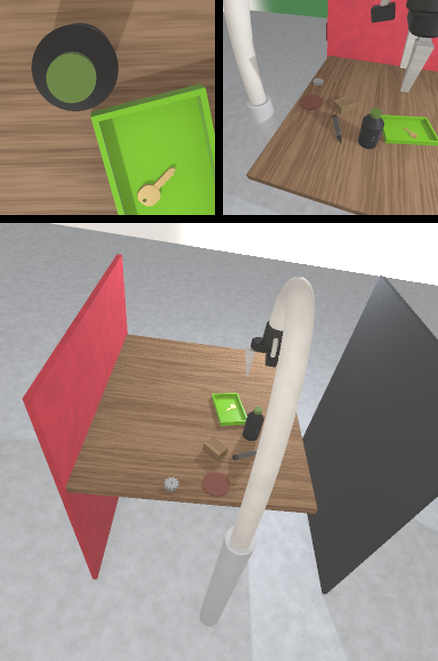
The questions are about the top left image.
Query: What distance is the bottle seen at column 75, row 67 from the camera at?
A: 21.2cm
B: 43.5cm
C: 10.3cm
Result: A: 21.2cm
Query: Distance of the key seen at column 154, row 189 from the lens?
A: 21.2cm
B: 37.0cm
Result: B: 37.0cm
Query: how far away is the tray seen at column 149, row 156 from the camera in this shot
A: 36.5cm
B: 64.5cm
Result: A: 36.5cm
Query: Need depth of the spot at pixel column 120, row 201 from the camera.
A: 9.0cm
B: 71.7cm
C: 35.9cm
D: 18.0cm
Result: C: 35.9cm
